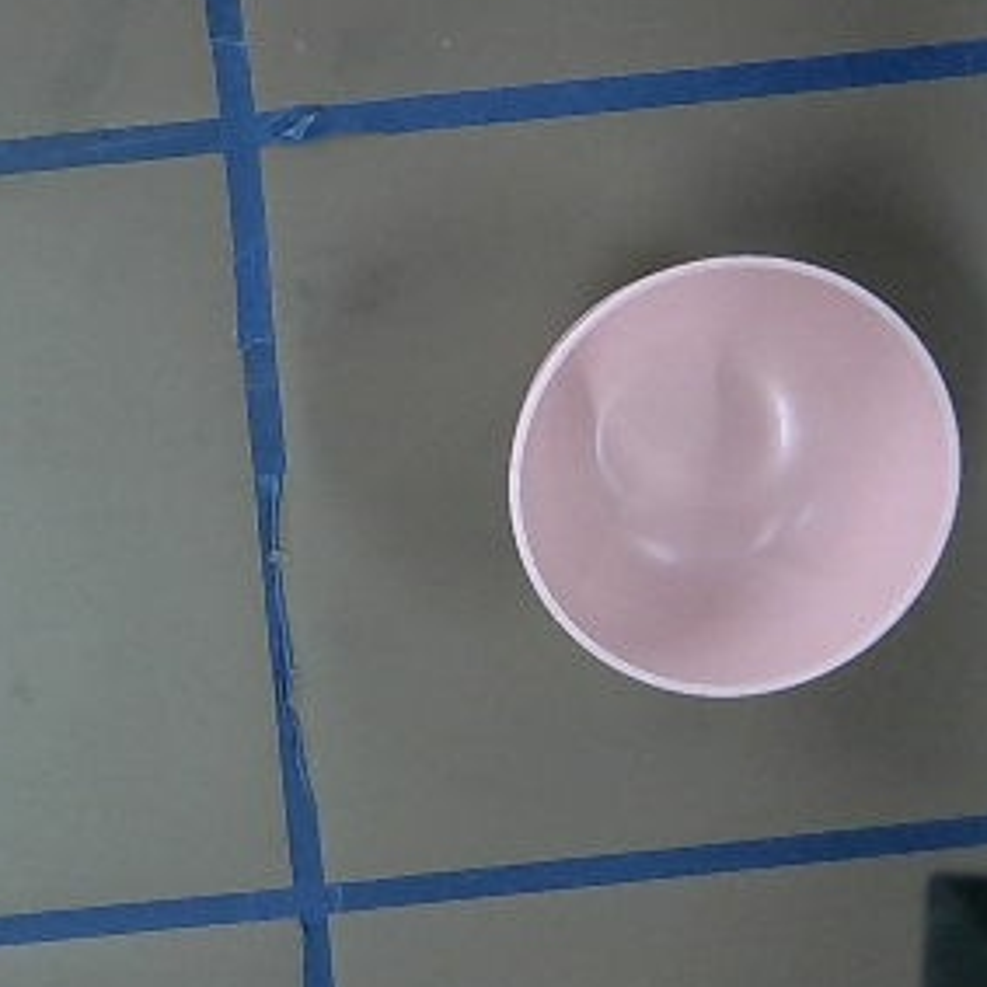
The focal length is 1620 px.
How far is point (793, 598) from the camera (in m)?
0.458
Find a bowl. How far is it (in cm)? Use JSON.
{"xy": [737, 476], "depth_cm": 47.6}
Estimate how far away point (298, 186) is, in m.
0.465
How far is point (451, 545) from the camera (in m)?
0.485
